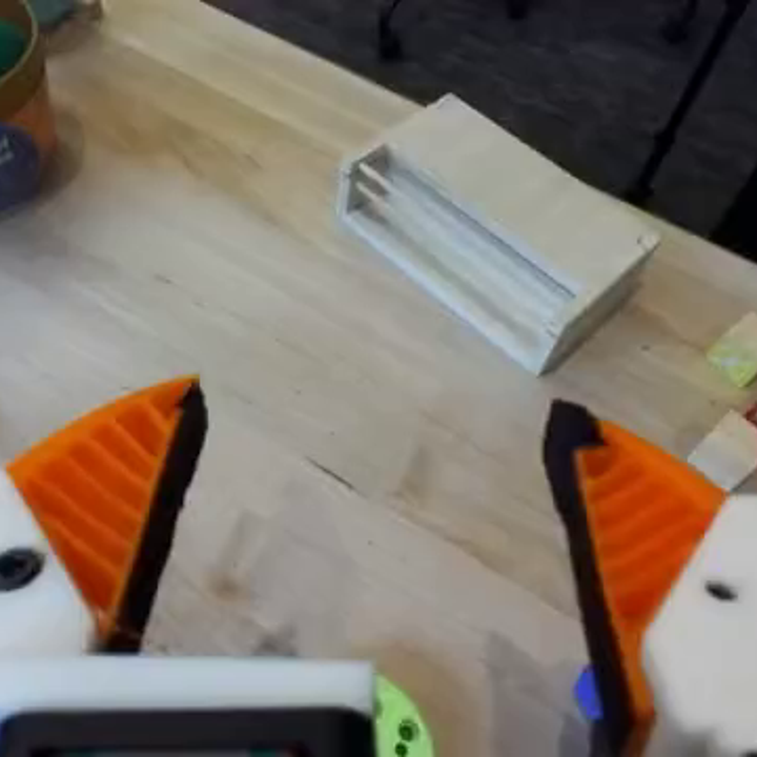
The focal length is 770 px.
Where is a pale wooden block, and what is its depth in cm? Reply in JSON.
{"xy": [732, 451], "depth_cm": 43.6}
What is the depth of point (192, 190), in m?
0.548
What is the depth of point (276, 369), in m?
0.472
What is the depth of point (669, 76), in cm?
217.2
